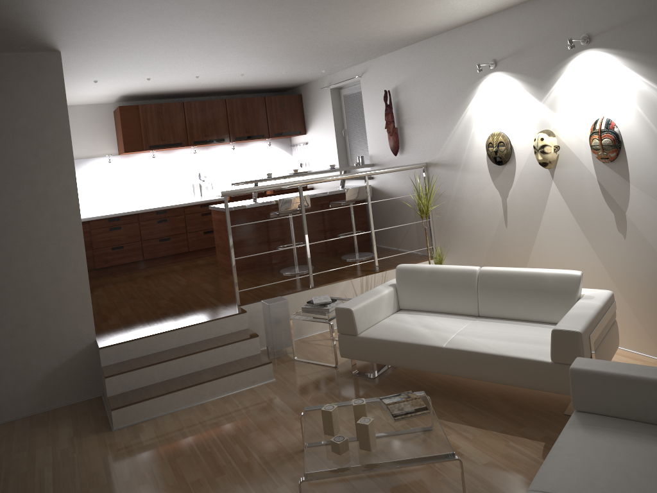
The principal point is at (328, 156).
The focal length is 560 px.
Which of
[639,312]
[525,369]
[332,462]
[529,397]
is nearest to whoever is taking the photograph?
[332,462]

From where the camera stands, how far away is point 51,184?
14.7ft

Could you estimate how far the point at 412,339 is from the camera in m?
3.90

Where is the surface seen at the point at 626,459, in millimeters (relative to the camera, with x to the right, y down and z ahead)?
(1188, 1206, 2239)

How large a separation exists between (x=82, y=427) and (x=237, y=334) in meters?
1.31

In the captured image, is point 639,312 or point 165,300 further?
point 165,300

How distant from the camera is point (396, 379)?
13.8ft

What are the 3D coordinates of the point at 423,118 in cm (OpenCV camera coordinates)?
(104, -41, 612)

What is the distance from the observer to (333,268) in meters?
6.25

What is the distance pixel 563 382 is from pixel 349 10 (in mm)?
2893

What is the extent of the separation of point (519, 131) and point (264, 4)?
2522 millimetres

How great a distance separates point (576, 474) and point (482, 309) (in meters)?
2.00

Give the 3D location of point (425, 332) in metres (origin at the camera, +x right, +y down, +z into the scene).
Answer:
(0.69, 1.25, 3.98)

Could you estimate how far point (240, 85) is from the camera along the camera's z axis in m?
7.90

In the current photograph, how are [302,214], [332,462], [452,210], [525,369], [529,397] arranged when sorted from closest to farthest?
1. [332,462]
2. [525,369]
3. [529,397]
4. [302,214]
5. [452,210]

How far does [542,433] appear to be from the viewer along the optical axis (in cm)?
323

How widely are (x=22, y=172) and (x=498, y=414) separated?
3849 millimetres

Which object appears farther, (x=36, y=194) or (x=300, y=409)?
(x=36, y=194)

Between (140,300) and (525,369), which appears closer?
(525,369)

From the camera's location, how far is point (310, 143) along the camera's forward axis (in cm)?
869

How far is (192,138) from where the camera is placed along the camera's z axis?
26.1 ft

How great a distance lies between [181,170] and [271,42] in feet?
13.1

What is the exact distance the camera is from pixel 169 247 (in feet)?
25.4
